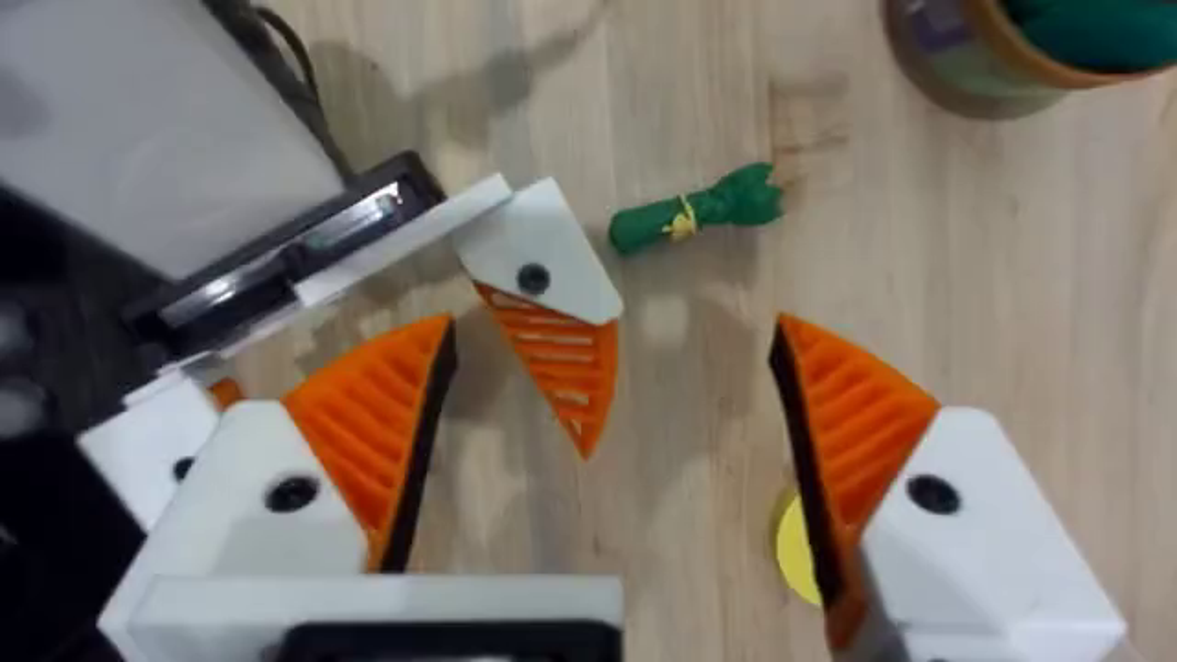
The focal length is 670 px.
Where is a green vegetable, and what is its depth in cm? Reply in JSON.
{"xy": [699, 210], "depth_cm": 37.8}
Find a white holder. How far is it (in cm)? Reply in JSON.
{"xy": [534, 258], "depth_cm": 22.3}
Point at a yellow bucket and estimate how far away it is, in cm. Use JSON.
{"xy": [957, 54], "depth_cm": 33.6}
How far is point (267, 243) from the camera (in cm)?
19.5
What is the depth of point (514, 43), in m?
0.379
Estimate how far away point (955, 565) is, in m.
0.102
